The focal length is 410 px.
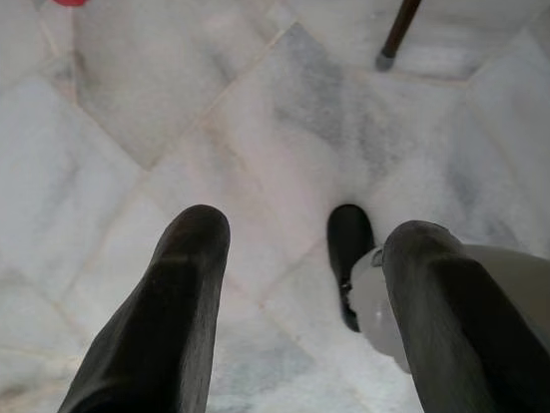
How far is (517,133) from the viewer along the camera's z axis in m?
0.605

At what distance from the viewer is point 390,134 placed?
0.625 meters

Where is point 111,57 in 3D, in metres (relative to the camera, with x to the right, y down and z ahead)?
(-0.267, -0.243, 0.668)

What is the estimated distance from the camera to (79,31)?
67.3cm

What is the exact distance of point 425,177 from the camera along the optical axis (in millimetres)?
622

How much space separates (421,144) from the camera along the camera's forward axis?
24.44 inches

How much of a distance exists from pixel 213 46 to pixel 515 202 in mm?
524

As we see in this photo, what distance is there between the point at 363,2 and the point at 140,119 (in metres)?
0.393

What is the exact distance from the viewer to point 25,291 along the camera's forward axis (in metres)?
0.705

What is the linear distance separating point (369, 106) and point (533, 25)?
0.852 ft

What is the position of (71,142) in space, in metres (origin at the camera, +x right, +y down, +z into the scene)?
(-0.341, -0.107, 0.682)

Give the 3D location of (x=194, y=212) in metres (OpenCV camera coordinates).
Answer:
(-0.020, 0.002, 0.102)

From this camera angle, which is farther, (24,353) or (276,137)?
(24,353)

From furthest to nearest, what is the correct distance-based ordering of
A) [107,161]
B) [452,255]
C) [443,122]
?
1. [107,161]
2. [443,122]
3. [452,255]

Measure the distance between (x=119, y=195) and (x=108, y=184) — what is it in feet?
0.086

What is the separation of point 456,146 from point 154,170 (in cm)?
47.6

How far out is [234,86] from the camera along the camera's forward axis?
648mm

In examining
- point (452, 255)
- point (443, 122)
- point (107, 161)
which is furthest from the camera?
point (107, 161)

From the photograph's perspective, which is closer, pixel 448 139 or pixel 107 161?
pixel 448 139

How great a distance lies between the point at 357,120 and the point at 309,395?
447 millimetres

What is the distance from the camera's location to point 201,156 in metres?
0.657

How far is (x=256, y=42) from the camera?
0.641 m
